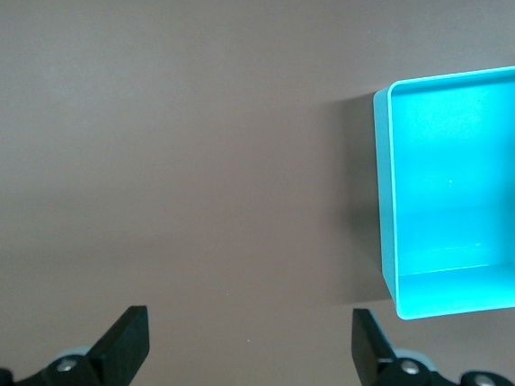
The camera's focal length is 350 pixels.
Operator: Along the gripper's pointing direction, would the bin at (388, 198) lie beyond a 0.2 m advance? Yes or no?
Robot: Yes
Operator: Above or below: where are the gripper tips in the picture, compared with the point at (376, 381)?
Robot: Above
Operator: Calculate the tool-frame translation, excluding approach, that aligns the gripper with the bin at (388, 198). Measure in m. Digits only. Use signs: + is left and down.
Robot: (-0.163, -0.013)
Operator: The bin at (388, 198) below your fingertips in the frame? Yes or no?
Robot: No
